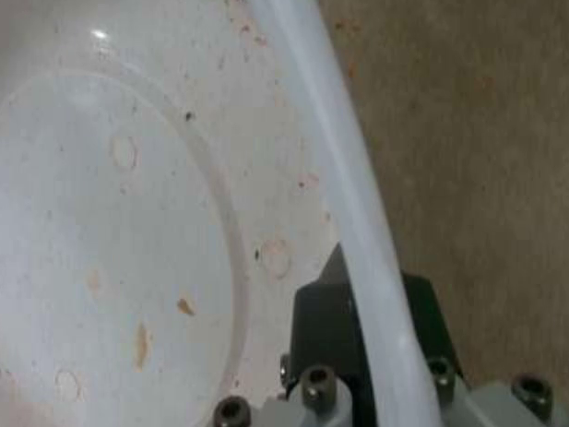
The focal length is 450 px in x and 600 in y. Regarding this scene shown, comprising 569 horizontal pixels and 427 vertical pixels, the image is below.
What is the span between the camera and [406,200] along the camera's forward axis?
0.704 metres

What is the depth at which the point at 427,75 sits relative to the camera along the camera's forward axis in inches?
26.67

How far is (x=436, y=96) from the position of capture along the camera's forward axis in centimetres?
67.3

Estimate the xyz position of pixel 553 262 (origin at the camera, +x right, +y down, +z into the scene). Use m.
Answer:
(0.384, 0.052, 0.608)

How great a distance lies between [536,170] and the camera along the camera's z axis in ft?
2.020

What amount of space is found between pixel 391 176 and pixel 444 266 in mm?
136

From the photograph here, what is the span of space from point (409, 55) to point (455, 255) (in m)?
0.241

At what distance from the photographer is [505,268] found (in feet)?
2.082

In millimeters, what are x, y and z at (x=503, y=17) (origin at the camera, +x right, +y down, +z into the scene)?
(315, -209, 624)

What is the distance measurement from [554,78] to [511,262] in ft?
0.663

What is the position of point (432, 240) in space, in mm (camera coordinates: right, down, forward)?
(232, 31, 682)

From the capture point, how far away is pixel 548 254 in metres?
0.611

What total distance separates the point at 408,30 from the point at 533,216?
0.278m

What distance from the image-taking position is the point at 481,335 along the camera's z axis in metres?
0.650

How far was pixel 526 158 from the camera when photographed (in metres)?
0.621

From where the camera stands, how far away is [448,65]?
2.171ft
